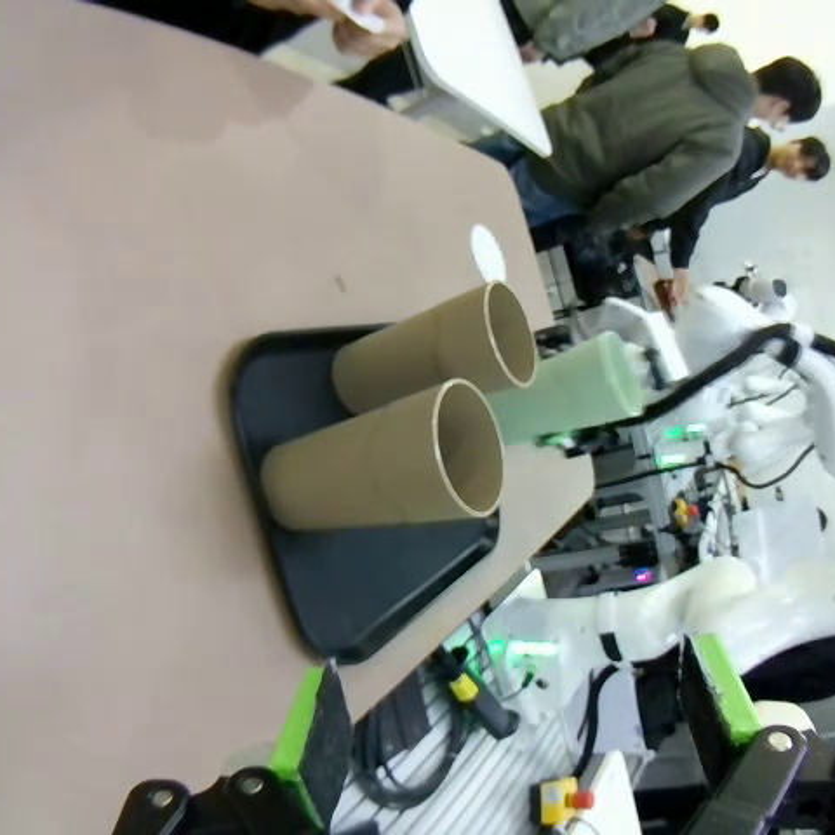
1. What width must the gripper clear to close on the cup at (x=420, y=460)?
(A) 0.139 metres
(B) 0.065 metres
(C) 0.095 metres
(B) 0.065 metres
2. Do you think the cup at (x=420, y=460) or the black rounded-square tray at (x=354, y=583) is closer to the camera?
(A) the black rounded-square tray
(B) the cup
(B) the cup
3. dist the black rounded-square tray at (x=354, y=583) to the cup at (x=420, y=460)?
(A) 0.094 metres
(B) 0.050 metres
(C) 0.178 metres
(C) 0.178 metres
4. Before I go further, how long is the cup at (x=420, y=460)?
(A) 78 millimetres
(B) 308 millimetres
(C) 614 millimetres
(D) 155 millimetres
(D) 155 millimetres
